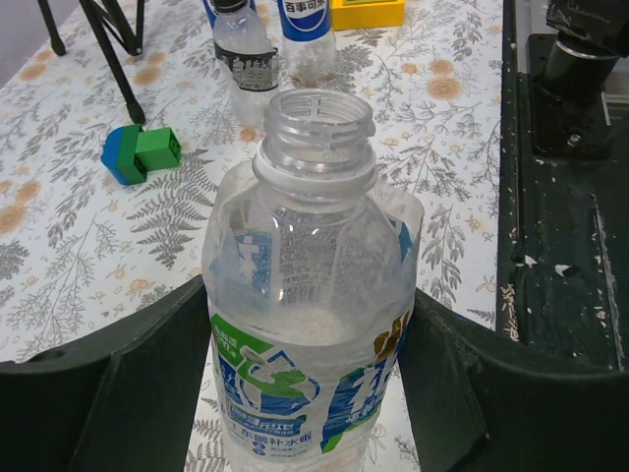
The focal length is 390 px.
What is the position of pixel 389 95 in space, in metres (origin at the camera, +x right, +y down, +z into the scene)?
(0.100, -0.173, 0.463)

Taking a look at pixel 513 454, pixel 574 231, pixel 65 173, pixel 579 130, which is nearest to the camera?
pixel 513 454

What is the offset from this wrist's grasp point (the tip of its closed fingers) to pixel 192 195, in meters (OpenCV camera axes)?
(-0.124, -0.066, 0.272)

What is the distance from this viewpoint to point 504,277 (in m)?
0.337

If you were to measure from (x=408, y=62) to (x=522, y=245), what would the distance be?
0.281 m

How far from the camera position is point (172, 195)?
425 millimetres

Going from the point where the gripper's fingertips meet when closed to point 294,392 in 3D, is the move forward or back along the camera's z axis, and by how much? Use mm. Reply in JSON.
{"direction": "back", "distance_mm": 44}

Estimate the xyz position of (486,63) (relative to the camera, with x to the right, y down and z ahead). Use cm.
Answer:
(22.2, -21.8, 47.3)

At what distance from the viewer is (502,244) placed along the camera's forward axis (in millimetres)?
350

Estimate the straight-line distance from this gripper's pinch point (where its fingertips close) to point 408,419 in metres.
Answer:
0.193

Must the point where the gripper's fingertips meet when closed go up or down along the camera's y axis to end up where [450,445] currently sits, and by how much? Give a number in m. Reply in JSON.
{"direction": "down", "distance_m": 0.030}

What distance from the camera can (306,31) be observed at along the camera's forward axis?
1.384 ft

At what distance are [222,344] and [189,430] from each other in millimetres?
37

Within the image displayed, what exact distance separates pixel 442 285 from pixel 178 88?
1.398ft

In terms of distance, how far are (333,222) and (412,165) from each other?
332 mm

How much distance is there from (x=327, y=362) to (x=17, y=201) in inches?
19.72

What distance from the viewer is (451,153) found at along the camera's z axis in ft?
1.334

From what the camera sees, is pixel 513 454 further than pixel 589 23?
No

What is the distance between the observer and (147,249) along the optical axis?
0.391 meters

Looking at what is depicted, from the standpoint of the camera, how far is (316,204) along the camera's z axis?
0.311ft

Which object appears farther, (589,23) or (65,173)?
(65,173)

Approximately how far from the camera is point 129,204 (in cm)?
42.6

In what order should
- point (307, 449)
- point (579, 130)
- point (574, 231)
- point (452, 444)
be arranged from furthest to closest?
point (579, 130) → point (574, 231) → point (307, 449) → point (452, 444)

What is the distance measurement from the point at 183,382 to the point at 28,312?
35.1 cm

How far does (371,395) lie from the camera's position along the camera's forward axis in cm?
11.9

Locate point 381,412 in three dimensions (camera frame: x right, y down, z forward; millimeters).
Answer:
(56, 130, 288)

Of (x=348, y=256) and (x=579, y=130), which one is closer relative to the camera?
(x=348, y=256)
